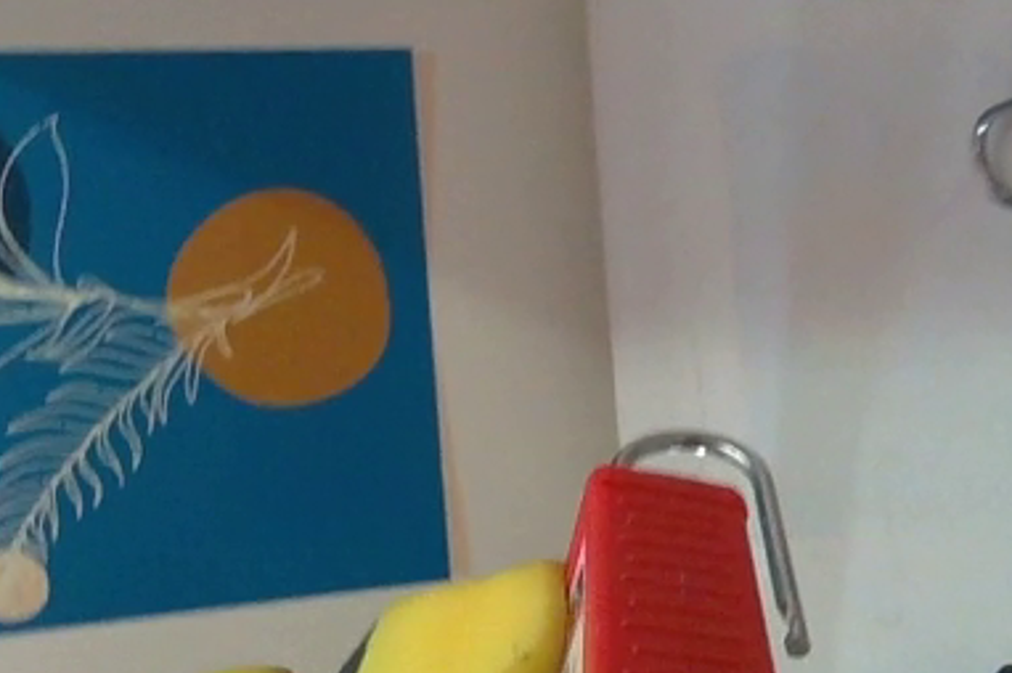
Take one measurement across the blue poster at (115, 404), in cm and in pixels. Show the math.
True size: about 40.5 cm
Endpoints: (110, 54), (119, 616)
Apparent size = sqrt((119 - 110)^2 + (616 - 54)^2) = 562 px
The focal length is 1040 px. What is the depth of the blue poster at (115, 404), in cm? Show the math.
Depth = focal length * true size / apparent size = 1040 * 40.5 / 562 = 74.9 cm
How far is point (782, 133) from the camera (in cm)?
45.1
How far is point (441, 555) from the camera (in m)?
0.797
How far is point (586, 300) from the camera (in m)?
0.823
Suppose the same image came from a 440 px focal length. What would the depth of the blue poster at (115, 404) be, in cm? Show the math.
Depth = focal length * true size / apparent size = 440 * 40.5 / 562 = 31.7 cm
